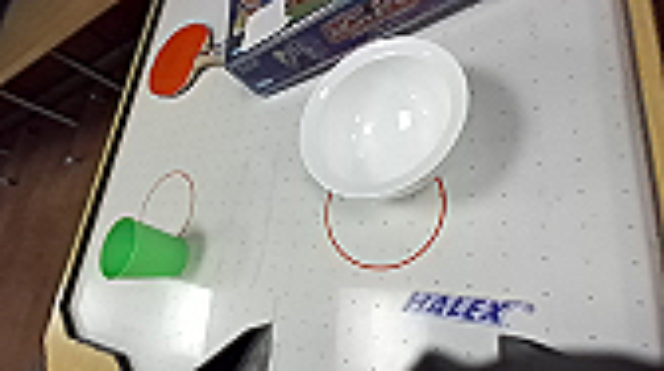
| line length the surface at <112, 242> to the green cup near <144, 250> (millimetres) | 60 |
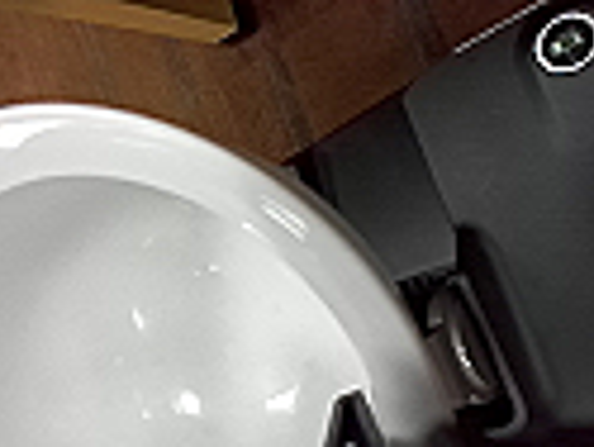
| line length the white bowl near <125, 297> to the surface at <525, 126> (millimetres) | 407 |
